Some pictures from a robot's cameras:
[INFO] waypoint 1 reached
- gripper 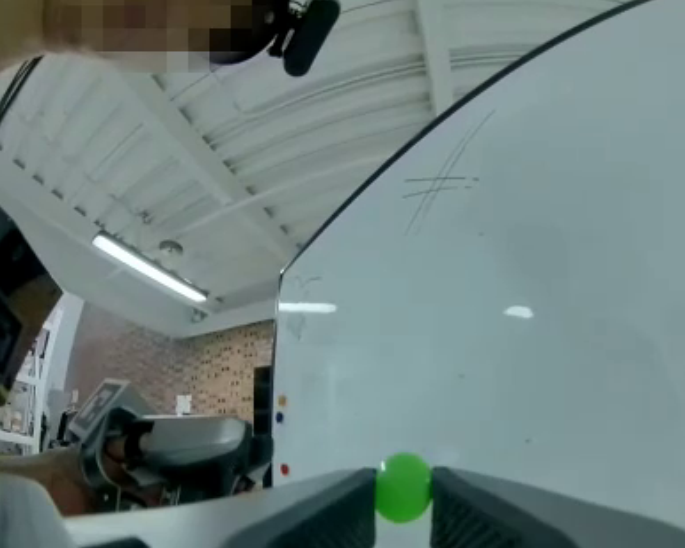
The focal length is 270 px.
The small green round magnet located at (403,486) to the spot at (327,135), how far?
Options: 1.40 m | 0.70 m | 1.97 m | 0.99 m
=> 1.97 m
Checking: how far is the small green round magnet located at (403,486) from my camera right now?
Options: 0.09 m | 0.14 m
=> 0.09 m
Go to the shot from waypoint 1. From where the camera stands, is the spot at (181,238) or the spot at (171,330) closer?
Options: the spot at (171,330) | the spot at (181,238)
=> the spot at (181,238)
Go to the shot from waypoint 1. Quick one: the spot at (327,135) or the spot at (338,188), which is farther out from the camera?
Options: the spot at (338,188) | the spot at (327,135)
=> the spot at (338,188)
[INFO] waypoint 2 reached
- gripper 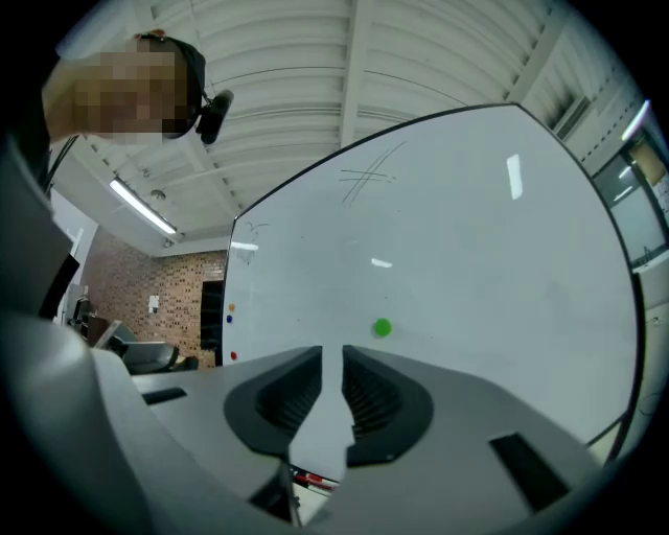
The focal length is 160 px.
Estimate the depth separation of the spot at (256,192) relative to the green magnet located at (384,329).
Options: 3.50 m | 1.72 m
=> 1.72 m
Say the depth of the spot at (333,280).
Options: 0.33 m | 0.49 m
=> 0.33 m
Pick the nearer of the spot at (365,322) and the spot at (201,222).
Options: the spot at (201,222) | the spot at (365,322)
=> the spot at (365,322)
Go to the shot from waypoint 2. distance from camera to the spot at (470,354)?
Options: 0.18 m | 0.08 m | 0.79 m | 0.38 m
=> 0.18 m
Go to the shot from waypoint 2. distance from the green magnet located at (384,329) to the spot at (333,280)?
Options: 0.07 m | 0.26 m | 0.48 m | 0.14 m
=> 0.14 m
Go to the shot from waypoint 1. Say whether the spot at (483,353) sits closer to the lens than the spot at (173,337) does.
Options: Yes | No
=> Yes
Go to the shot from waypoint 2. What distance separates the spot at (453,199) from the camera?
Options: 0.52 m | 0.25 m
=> 0.25 m
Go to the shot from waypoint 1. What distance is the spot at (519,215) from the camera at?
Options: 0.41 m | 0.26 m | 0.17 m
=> 0.26 m
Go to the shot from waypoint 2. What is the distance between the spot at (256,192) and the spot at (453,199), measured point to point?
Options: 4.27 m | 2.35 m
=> 2.35 m
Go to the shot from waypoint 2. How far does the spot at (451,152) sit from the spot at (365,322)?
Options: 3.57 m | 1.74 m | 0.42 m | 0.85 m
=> 0.42 m
